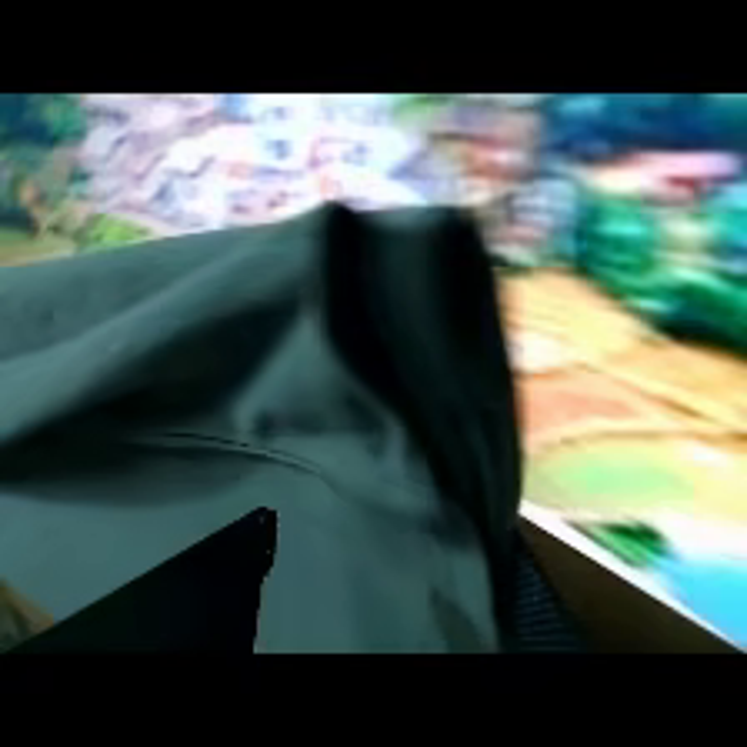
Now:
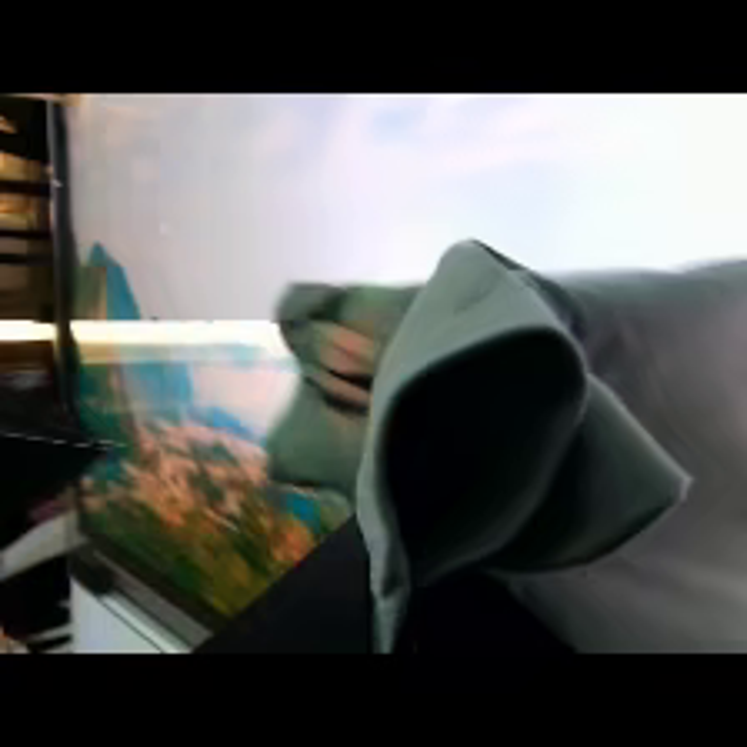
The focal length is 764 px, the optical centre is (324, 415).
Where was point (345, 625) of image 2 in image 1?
on the gripper
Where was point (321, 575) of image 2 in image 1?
on the gripper
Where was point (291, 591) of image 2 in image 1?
on the gripper
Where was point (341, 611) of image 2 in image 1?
on the gripper
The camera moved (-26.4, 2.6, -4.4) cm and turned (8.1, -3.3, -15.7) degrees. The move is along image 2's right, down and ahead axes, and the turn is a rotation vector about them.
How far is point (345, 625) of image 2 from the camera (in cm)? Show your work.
In image 1: it moves with the camera, so can't triangulate
Estimated depth ≈ 11.4 cm
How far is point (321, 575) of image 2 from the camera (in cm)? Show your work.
In image 1: it moves with the camera, so can't triangulate
Estimated depth ≈ 12.9 cm
